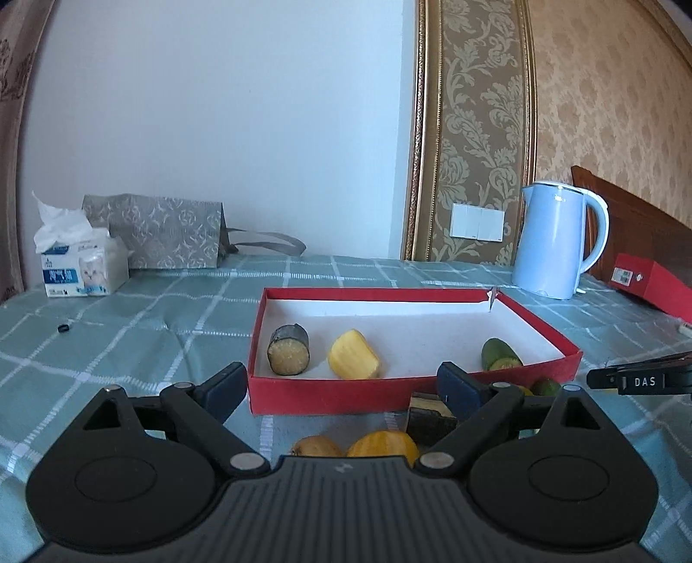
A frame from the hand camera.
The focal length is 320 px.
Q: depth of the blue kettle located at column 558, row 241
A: Approximately 542mm.
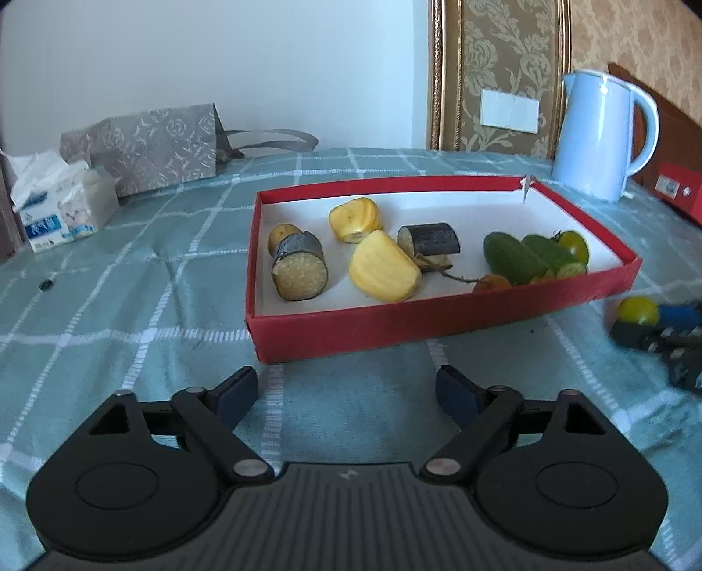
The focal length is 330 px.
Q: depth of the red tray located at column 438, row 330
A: Approximately 181mm.
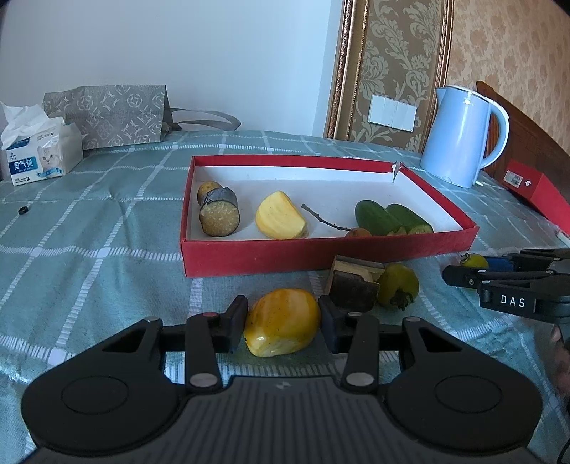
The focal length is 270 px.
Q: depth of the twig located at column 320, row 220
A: Approximately 279mm.
